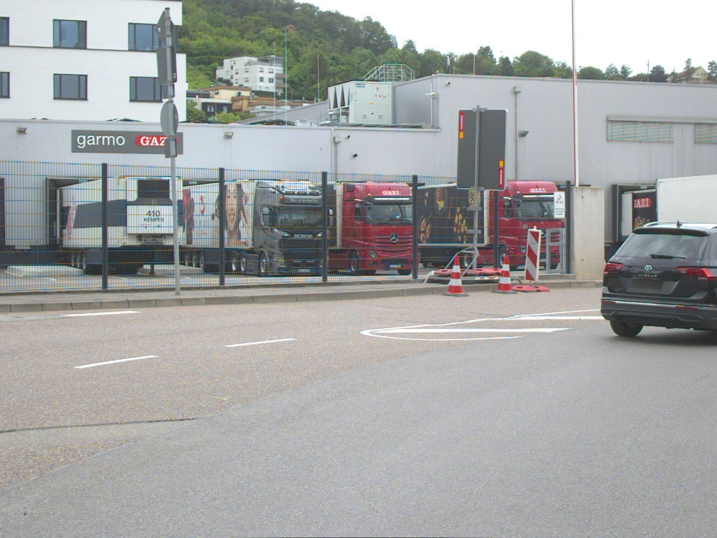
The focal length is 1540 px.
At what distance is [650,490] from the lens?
31.5 ft

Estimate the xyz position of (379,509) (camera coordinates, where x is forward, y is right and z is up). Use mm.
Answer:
(8630, 119, -1343)

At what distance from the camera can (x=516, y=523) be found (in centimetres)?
832

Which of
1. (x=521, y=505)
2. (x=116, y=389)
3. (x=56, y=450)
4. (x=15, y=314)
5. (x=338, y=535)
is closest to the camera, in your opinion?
(x=338, y=535)

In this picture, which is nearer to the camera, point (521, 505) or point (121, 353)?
point (521, 505)

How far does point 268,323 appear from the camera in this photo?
21400mm

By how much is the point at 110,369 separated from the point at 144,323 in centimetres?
578

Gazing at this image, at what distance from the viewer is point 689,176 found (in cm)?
7138

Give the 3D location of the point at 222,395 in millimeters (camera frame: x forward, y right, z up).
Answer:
(13483, -1190, -1100)

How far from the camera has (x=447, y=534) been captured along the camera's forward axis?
26.5 feet

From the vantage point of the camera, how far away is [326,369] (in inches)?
627

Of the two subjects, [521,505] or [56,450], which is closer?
[521,505]

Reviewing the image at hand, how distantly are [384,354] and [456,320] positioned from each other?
18.1ft

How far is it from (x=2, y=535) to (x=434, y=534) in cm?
218

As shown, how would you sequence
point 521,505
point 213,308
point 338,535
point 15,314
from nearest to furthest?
point 338,535
point 521,505
point 15,314
point 213,308

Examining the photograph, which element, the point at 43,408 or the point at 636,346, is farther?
the point at 636,346

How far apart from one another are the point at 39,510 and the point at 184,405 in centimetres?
453

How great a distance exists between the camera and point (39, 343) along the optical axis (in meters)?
17.5

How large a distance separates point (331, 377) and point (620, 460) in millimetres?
4813

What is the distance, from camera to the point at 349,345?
18.5m

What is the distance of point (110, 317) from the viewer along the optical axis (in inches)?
835

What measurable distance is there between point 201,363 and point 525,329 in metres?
7.15

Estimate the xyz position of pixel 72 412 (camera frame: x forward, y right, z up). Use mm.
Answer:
(12093, -2250, -1120)
